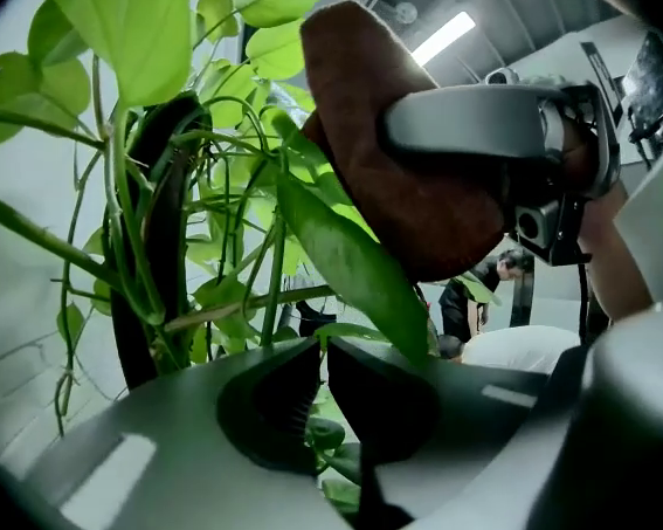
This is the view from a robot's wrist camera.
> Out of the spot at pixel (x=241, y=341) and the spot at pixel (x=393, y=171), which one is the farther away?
the spot at pixel (x=241, y=341)
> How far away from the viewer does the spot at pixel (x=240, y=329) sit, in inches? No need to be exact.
9 inches
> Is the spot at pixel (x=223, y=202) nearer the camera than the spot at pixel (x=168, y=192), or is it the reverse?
the spot at pixel (x=168, y=192)
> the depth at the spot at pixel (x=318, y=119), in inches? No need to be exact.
3 inches
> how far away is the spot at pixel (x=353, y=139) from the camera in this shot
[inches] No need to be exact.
3 inches
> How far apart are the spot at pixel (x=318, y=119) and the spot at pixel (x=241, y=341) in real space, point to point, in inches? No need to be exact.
11 inches
